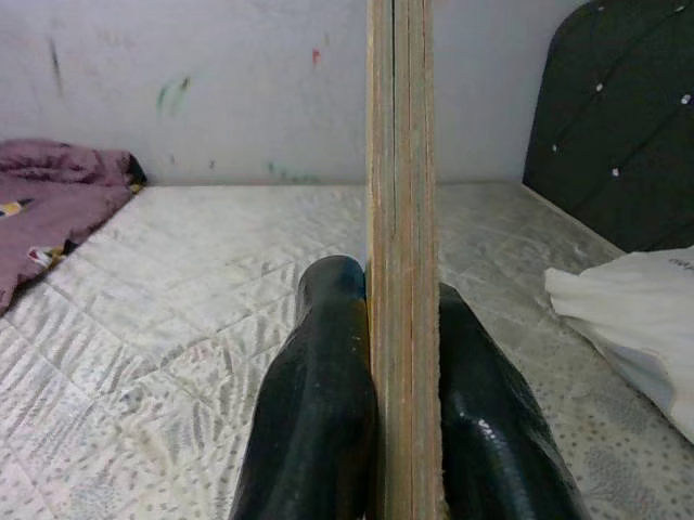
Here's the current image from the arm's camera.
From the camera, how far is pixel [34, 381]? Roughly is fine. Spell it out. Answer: sixty-three centimetres
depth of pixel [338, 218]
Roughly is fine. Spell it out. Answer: one hundred eighteen centimetres
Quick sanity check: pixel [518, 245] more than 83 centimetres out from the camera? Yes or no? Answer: yes
